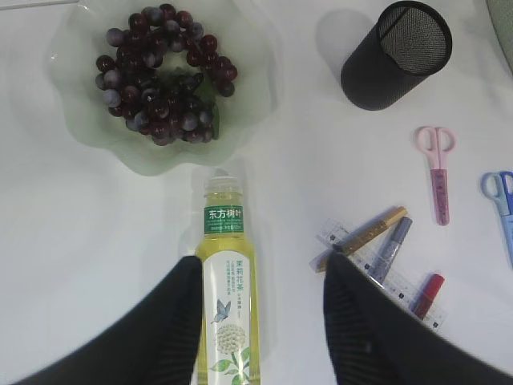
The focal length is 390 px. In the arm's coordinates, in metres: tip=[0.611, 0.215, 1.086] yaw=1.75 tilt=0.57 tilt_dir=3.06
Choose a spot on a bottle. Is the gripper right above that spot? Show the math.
Bottle: at (228, 354)
Spot straight below the gripper: (214, 261)
Offset right in the picture ≈ 0.016 m
Offset up in the picture ≈ -0.082 m
Picture right, in the arm's axes = (cos(yaw), sin(yaw)) = (cos(1.75), sin(1.75)) = (-0.178, 0.984)
Picture up, in the arm's axes = (-sin(yaw), cos(yaw)) = (-0.984, -0.178)
Move = offset right · picture right + offset up · picture up = 0.016 · (-0.178, 0.984) + (-0.082) · (-0.984, -0.178) = (0.078, 0.030) m
Target = tip + move = (0.611, 0.215) + (0.078, 0.030) = (0.689, 0.245) m
Length of the move = √(0.078² + 0.030²) = 0.084 m
Lined up (within 0.02 m)? 0.084 ≥ 0.02, so no
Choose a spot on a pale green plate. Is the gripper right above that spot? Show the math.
Pale green plate: at (78, 43)
Spot straight below the gripper: (214, 261)
Offset right in the picture ≈ -0.141 m
Offset up in the picture ≈ 0.215 m
Picture right, in the arm's axes = (cos(yaw), sin(yaw)) = (cos(1.75), sin(1.75)) = (-0.178, 0.984)
Picture up, in the arm's axes = (-sin(yaw), cos(yaw)) = (-0.984, -0.178)
Move = offset right · picture right + offset up · picture up = -0.141 · (-0.178, 0.984) + 0.215 · (-0.984, -0.178) = (-0.186, -0.177) m
Target = tip + move = (0.611, 0.215) + (-0.186, -0.177) = (0.425, 0.038) m
Length of the move = √((-0.186)² + (-0.177)²) = 0.257 m
Lined up (within 0.02 m)? 0.257 ≥ 0.02, so no
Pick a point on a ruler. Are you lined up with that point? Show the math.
Ruler: at (401, 292)
Spot straight below the gripper: (214, 261)
Offset right in the picture ≈ 0.215 m
Offset up in the picture ≈ -0.034 m
Picture right, in the arm's axes = (cos(yaw), sin(yaw)) = (cos(1.75), sin(1.75)) = (-0.178, 0.984)
Picture up, in the arm's axes = (-sin(yaw), cos(yaw)) = (-0.984, -0.178)
Move = offset right · picture right + offset up · picture up = 0.215 · (-0.178, 0.984) + (-0.034) · (-0.984, -0.178) = (-0.005, 0.218) m
Target = tip + move = (0.611, 0.215) + (-0.005, 0.218) = (0.606, 0.433) m
Length of the move = √((-0.005)² + 0.218²) = 0.218 m
Lined up (within 0.02 m)? 0.218 ≥ 0.02, so no
